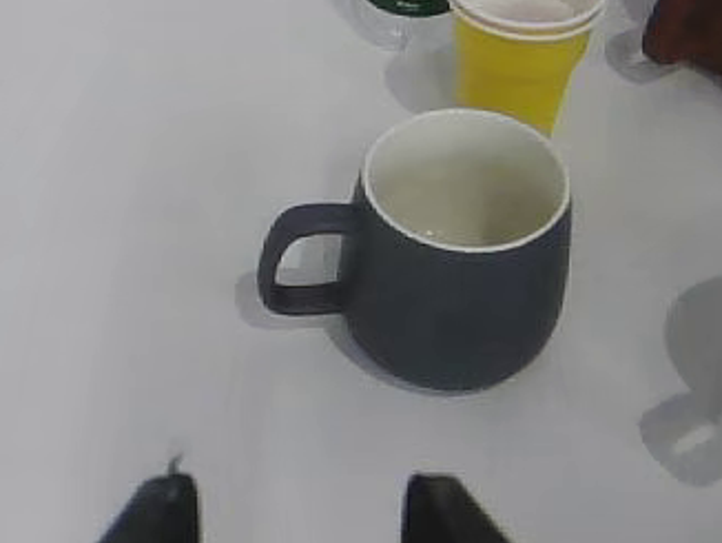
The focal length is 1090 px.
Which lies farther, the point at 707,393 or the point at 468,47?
the point at 468,47

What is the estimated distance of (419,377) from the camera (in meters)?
0.42

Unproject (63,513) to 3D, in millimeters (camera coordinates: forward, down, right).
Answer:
(384, 86, -107)

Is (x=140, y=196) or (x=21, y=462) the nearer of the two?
(x=21, y=462)

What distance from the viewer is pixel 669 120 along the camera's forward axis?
55.6 cm

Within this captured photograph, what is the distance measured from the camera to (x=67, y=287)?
458mm

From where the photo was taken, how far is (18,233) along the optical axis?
478 mm

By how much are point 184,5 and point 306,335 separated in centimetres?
25.1

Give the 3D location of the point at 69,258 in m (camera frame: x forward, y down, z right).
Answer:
(0.469, -0.006, -0.128)

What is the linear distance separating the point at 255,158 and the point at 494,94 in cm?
11.6

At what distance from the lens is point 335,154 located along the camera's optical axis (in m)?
0.53

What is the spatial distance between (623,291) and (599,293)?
1.1 centimetres

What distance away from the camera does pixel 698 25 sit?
560 millimetres

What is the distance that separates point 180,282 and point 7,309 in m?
0.07

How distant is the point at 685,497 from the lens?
1.329ft

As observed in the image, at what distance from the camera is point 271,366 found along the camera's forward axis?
435 millimetres

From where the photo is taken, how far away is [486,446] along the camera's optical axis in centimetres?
41.5

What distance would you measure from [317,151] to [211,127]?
5.6cm

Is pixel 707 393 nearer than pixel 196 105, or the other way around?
pixel 707 393

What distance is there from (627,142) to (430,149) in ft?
0.50

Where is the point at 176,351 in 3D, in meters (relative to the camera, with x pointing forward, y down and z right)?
(0.437, 0.032, -0.075)
